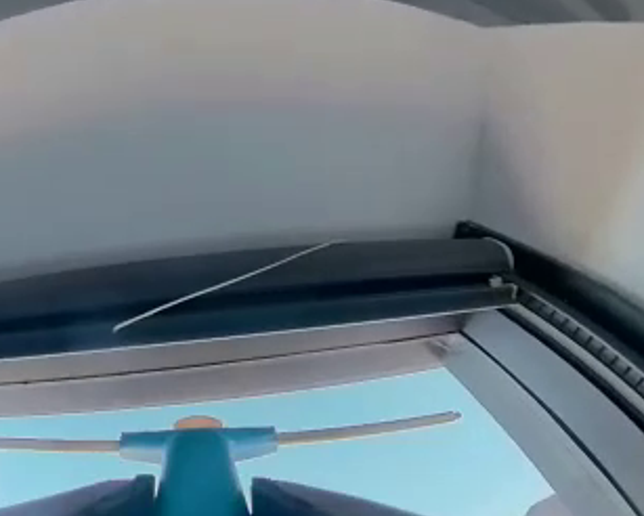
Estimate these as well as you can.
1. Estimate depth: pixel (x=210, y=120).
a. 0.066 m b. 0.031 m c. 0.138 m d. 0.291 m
d. 0.291 m
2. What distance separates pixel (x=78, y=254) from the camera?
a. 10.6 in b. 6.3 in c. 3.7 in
a. 10.6 in
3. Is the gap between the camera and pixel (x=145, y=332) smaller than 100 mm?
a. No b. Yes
a. No
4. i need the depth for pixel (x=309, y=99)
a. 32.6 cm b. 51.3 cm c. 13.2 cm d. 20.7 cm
a. 32.6 cm
